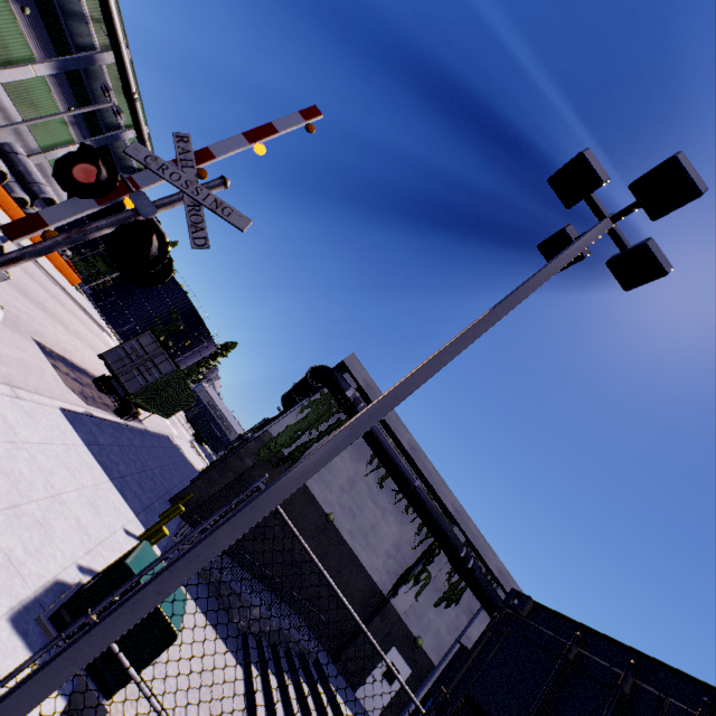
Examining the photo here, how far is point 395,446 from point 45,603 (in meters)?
16.0

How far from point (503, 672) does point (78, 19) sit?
43454mm

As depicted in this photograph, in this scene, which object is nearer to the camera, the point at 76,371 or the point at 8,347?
the point at 8,347

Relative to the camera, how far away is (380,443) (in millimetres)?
17547

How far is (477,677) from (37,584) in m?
5.78

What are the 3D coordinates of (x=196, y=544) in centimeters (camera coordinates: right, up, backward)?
(-136, -157, -301)

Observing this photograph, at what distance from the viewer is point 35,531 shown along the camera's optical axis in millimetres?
5609

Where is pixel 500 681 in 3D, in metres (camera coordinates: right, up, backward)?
(1.04, -2.35, -2.60)

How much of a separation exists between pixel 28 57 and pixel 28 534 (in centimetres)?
3911

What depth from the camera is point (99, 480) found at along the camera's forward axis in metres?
9.42

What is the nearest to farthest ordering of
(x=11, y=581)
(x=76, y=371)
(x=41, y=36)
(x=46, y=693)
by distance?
(x=46, y=693) → (x=11, y=581) → (x=76, y=371) → (x=41, y=36)

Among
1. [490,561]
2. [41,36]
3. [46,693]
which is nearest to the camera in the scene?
[46,693]

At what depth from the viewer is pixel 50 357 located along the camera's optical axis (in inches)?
552

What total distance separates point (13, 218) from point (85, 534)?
3243 centimetres

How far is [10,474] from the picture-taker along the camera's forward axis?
599 centimetres

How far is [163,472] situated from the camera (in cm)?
1805

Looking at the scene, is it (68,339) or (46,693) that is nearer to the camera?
(46,693)

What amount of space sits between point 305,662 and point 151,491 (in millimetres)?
8140

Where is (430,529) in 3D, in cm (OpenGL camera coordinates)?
(357, -849, -1770)

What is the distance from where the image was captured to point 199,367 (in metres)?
77.5

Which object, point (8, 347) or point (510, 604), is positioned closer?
point (510, 604)

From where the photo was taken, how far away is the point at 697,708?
1860mm

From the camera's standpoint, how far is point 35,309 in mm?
16906
